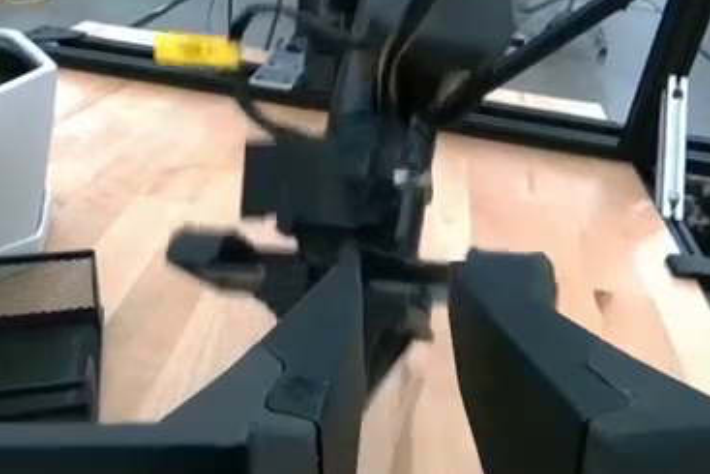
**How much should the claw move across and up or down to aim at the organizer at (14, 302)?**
left 8.1 inches, then down 5.6 inches

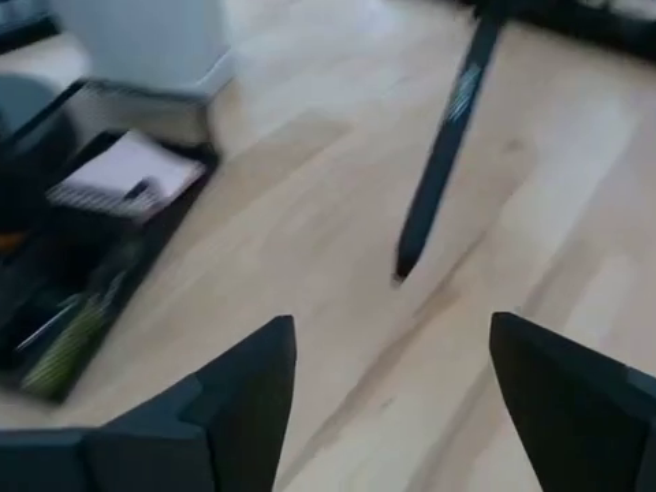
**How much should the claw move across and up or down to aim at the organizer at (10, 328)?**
left 7.4 inches, then down 2.4 inches

